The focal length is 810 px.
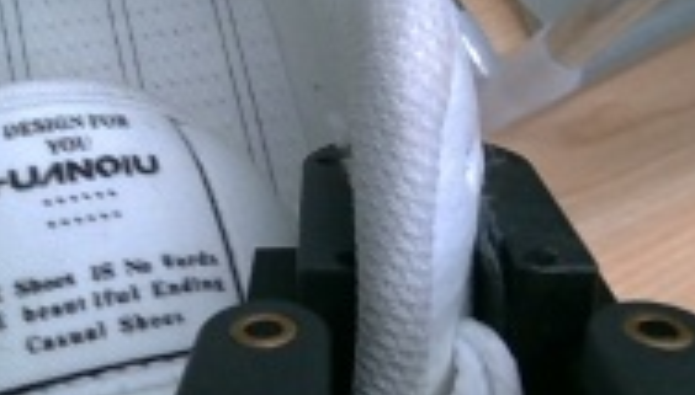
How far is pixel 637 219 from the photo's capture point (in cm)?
19.6

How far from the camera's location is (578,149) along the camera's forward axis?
197 millimetres

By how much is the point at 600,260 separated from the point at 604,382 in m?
0.126

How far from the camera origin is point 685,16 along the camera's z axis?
0.213 m

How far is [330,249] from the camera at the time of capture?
0.086 m

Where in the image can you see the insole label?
(72,245)

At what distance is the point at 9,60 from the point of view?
0.146m

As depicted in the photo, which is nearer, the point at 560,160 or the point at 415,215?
the point at 415,215

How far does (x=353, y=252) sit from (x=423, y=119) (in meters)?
0.016

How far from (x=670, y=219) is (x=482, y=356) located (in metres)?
0.137

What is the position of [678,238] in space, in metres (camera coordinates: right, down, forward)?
(0.081, 0.010, 0.199)

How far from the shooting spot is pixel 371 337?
3.12 inches

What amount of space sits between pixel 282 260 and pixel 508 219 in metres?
0.026

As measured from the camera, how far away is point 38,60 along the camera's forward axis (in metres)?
0.147

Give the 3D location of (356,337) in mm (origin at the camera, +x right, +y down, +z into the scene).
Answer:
(1, 14, 82)

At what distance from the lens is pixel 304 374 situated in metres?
0.067
